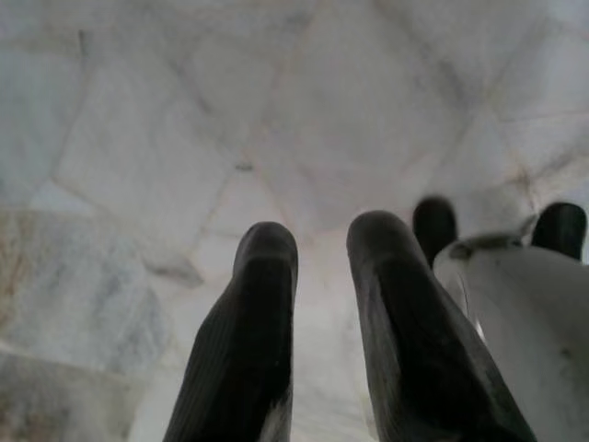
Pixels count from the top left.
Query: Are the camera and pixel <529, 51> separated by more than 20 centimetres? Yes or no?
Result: Yes.
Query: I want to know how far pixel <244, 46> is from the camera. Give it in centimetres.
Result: 65.1 centimetres.
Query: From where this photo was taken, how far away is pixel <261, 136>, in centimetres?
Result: 66.3 centimetres.
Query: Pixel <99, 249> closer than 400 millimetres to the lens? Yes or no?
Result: No.
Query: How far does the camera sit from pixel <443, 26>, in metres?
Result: 0.604 metres.
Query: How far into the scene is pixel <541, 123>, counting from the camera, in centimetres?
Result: 59.8 centimetres.
